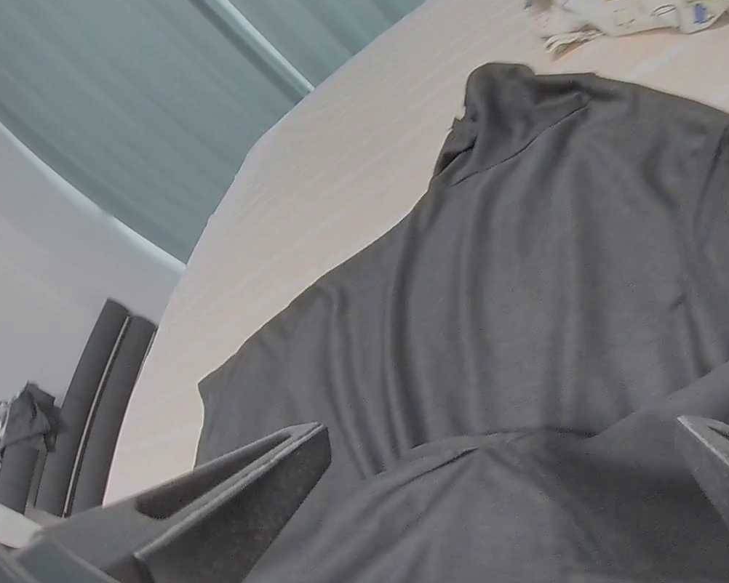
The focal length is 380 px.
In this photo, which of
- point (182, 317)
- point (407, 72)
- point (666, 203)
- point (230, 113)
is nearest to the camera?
point (666, 203)

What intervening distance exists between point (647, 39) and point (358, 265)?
341 mm

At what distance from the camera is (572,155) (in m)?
0.224

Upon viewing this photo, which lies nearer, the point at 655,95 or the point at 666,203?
the point at 666,203

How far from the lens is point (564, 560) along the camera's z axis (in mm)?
128

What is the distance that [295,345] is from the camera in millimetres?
381

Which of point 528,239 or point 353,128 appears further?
point 353,128

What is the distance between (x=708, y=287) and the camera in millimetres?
125

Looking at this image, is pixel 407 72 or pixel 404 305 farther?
pixel 407 72

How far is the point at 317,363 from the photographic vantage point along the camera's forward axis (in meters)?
0.337

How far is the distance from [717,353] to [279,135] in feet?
4.422

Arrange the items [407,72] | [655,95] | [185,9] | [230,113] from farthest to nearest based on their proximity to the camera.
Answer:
1. [230,113]
2. [185,9]
3. [407,72]
4. [655,95]

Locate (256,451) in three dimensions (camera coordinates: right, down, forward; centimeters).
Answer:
(-2.6, 3.6, 8.6)

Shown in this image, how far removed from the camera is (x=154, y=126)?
183.0 cm

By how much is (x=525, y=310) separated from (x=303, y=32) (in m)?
1.644

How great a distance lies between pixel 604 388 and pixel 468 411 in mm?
78

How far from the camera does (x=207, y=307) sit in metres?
0.741

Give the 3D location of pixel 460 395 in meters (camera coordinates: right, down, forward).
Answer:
(0.053, 0.061, 0.212)

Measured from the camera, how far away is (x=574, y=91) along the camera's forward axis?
24.5cm

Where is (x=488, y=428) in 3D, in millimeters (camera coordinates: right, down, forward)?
(62, 74, 189)

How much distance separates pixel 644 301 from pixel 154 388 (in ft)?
2.913

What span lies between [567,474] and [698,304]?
10.0cm

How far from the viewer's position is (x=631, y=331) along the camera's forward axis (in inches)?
5.91
